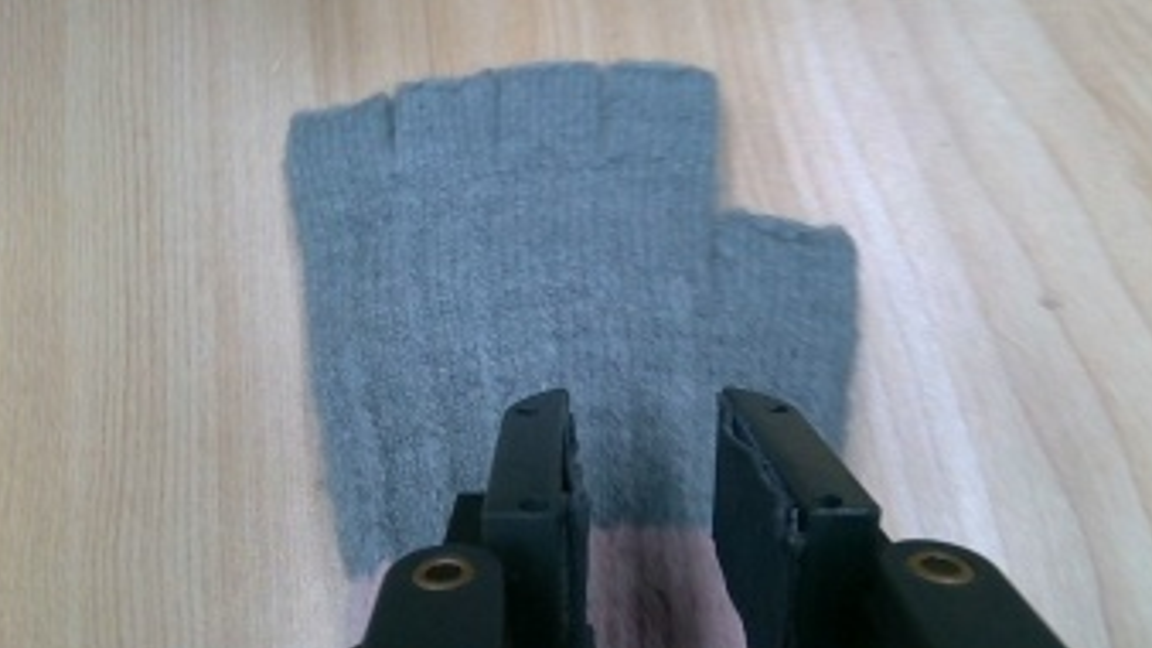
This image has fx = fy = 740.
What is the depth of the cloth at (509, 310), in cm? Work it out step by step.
Physical size ≈ 11.6 cm
Edge pixels: (310, 337), (850, 265)
Size in the image = √((850 - 310)² + (337 - 265)²) = 545 px
Distance from the camera = focal length × physical size / size in the image = 740 × 11.6 / 545 = 15.8 cm
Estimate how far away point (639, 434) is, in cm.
14.0
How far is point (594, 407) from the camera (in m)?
0.145
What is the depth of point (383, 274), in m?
0.157
